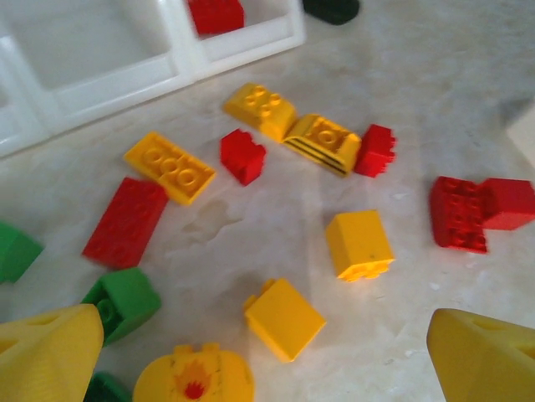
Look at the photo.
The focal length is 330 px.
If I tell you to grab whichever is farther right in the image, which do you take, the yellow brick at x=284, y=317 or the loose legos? The yellow brick.
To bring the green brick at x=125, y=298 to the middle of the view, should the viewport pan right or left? Left.
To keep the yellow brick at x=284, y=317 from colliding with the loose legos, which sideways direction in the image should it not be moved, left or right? Left.
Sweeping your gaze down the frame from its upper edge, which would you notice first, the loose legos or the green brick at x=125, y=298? The loose legos.
